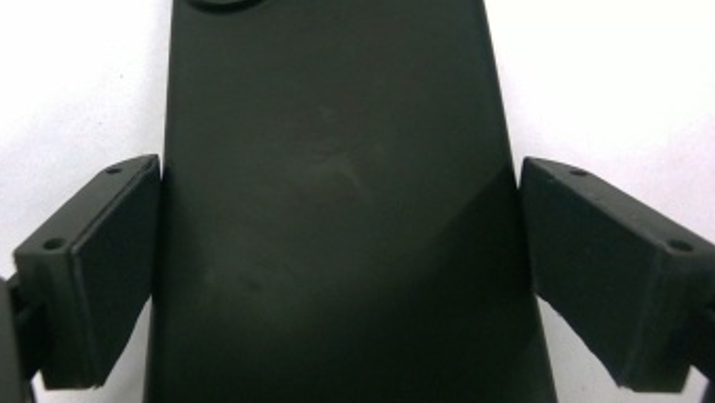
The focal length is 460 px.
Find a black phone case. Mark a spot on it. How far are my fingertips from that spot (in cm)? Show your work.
Where the fingertips would meet: at (340, 180), depth ≈ 11.4 cm
Black phone case: at (342, 292), depth ≈ 8.3 cm
Forward = object depth − fingertip depth = 8.3 − 11.4 = -3.1 cm
Right of the fingertips ≈ -0.2 cm
Down from the fingertips ≈ 1.8 cm
Straight-line distance = √(forward² + right² + down²) = √((-3.1)² + (-0.2)² + 1.8²) = 3.6 cm
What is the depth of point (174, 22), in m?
0.105
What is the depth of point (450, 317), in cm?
8.2
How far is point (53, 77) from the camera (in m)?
0.126
